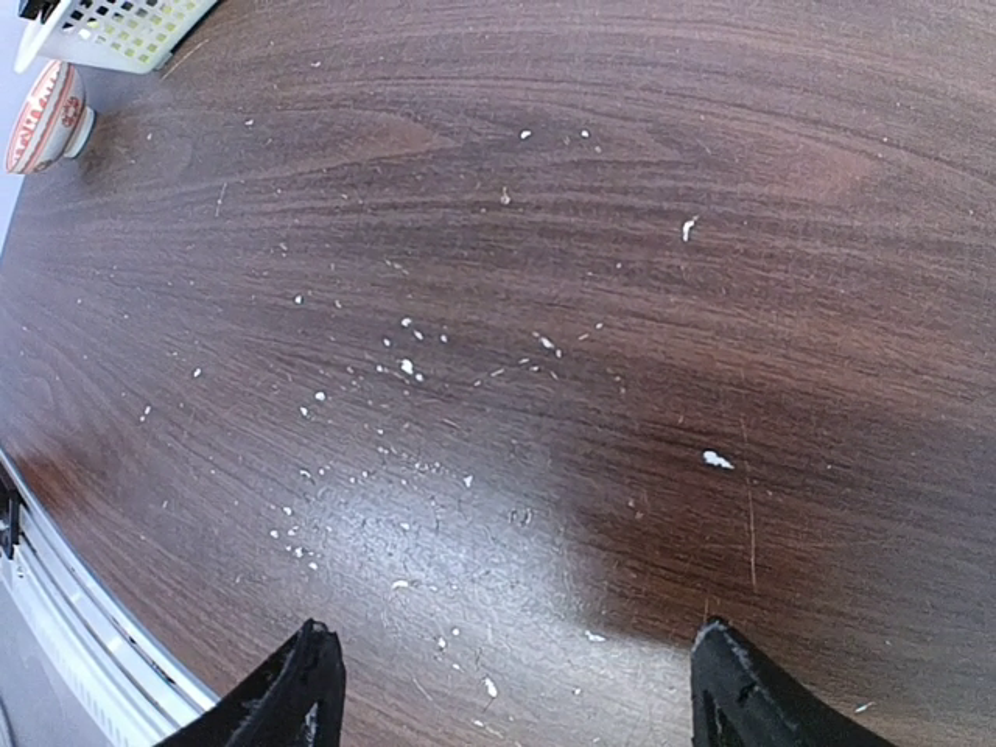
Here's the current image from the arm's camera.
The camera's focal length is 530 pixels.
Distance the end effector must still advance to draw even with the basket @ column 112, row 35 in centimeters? 25 cm
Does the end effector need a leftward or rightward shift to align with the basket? left
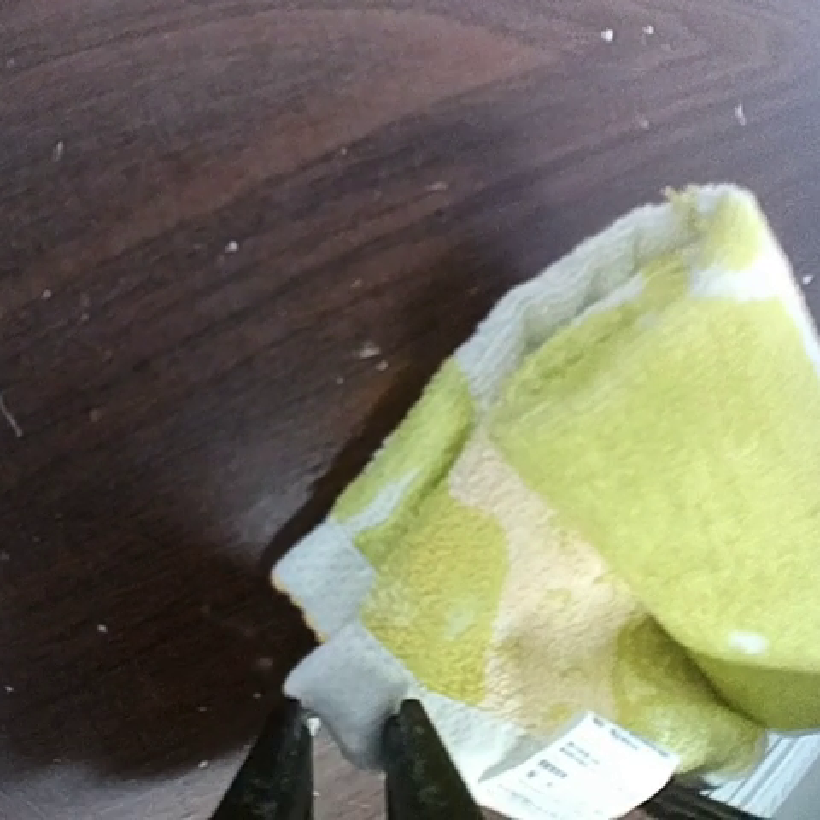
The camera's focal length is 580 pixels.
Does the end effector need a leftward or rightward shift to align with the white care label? right
